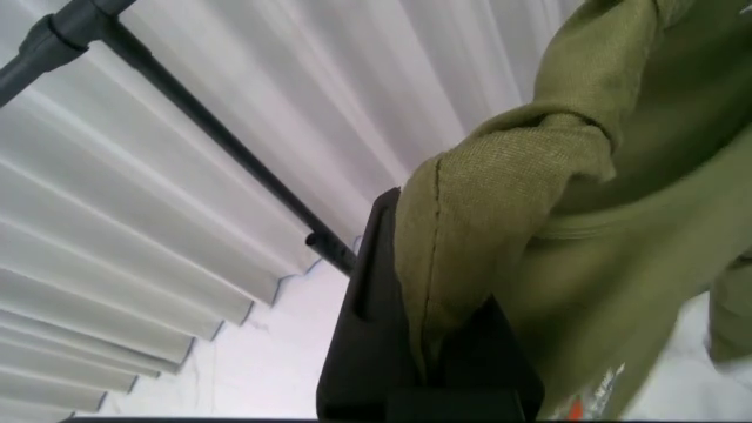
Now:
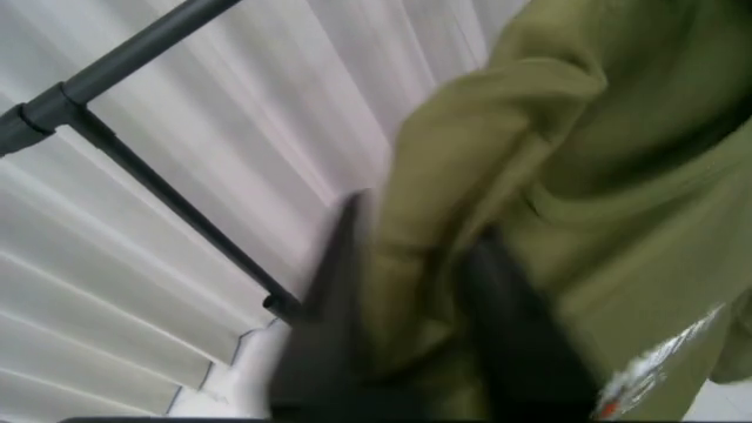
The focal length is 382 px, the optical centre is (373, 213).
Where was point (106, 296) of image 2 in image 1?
[153, 233]
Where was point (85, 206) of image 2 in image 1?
[128, 143]
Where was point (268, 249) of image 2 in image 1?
[307, 193]
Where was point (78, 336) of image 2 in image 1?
[130, 269]
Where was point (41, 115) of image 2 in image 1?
[72, 28]
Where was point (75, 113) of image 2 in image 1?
[107, 26]
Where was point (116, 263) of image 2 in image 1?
[161, 202]
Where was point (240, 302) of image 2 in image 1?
[279, 248]
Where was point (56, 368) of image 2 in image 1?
[113, 297]
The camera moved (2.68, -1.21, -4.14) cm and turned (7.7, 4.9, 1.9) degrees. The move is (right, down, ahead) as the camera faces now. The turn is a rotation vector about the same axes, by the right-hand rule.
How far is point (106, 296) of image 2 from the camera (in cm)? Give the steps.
Same point in image 1: (153, 233)
Lens distortion: small
Without the rotation = (153, 233) rotated by (-7.7, -4.9, -1.9) degrees = (104, 296)
Parallax in x = 104 − 106 = -2 px, too small to triangulate
Depth ≈ 115.7 cm
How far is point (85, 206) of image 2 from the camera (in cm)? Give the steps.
Same point in image 1: (128, 143)
Lens distortion: small
Without the rotation = (128, 143) rotated by (-7.7, -4.9, -1.9) degrees = (82, 201)
Parallax in y = 201 − 206 = -5 px, too small to triangulate
Depth ≈ 100.1 cm
